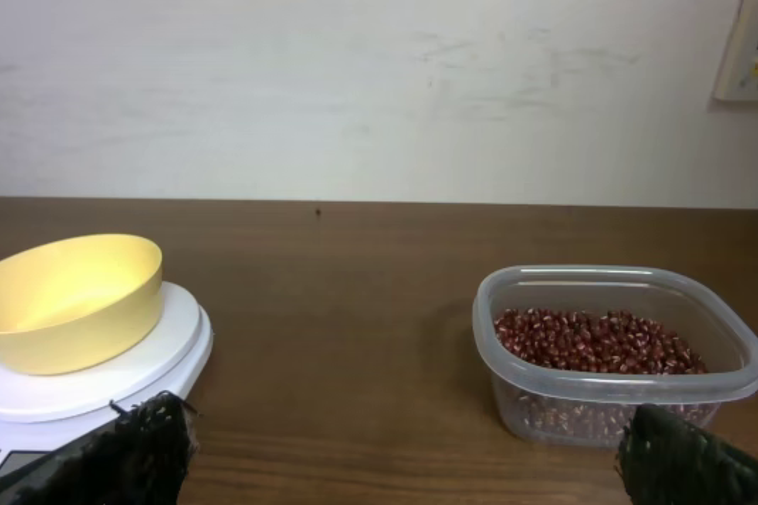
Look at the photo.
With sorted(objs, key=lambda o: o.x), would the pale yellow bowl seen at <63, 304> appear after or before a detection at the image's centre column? before
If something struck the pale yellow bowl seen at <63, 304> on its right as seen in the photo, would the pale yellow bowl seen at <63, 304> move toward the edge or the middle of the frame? the edge
